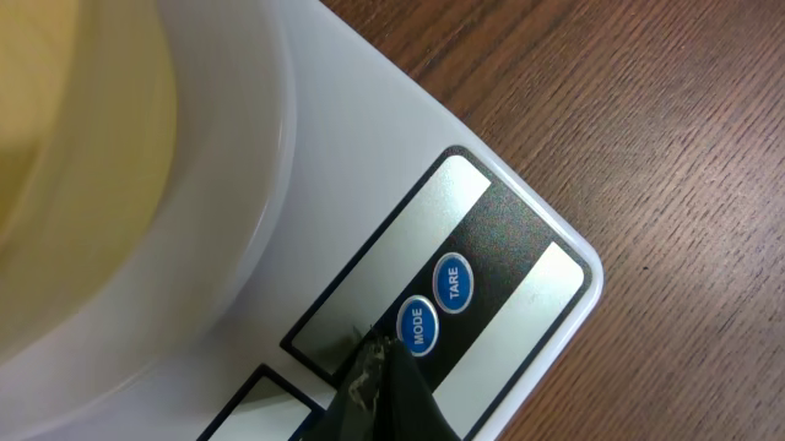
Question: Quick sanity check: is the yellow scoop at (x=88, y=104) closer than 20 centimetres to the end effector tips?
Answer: yes

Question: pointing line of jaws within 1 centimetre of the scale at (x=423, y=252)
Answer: no

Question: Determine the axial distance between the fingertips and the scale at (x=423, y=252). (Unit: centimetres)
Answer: Only counting the approach direction, the scale at (x=423, y=252) is forward of the fingertip plane by 1.8 centimetres.

